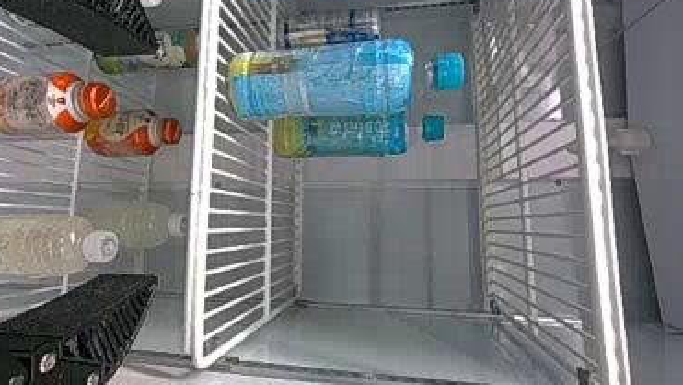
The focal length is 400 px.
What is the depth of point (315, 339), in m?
0.411
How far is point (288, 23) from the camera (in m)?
0.527
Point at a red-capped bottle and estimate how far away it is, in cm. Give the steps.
Position in the image: (32, 104)
Endpoints: (48, 77), (51, 132)
Size in the image = √((51 - 48)² + (132 - 77)²) = 55 px
Real size ≈ 5.7 cm
Distance from the camera = focal length × real size / size in the image = 400 × 5.7 / 55 = 41.5 cm
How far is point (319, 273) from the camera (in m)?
0.622
